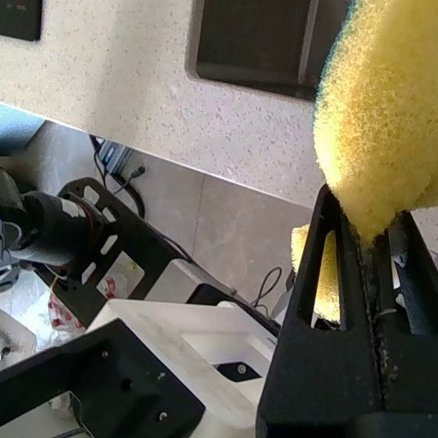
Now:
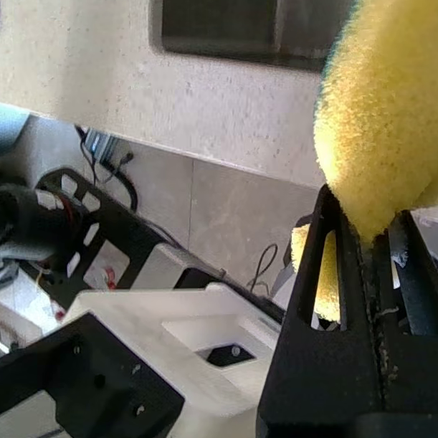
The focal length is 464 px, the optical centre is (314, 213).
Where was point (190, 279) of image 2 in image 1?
[202, 295]
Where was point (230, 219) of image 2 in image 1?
[235, 239]
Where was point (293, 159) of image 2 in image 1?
[314, 187]
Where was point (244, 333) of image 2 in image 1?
[253, 351]
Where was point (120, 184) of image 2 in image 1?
[129, 197]
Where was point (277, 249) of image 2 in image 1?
[280, 272]
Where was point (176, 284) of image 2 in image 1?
[188, 300]
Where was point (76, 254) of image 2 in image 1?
[92, 263]
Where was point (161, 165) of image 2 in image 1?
[171, 181]
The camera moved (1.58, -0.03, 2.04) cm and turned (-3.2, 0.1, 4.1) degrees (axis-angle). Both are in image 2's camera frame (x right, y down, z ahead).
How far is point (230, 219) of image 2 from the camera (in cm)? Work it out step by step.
Same point in image 1: (235, 239)
Lens distortion: small
With the camera's turn undone = (235, 239) rotated by (3.2, -0.1, -4.1) degrees = (235, 219)
Shift in x = 235 - 230 = 5 px, too small to triangulate
Estimated depth ≈ 168.8 cm
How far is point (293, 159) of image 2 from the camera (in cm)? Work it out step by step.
Same point in image 1: (314, 187)
Lens distortion: small
With the camera's turn undone = (314, 187) rotated by (3.2, -0.1, -4.1) degrees = (310, 161)
Shift in x = 310 - 293 = 17 px
Pixels from centre = 310 - 314 = -4 px
Depth = (focal length · move right - pixels from centre · move ahead) / shift = (464 · 1.58 - (-4) · 2.04) / 17 = (733.12 - (-8.16)) / 17 = 741.28 / 17 = 43.6 cm
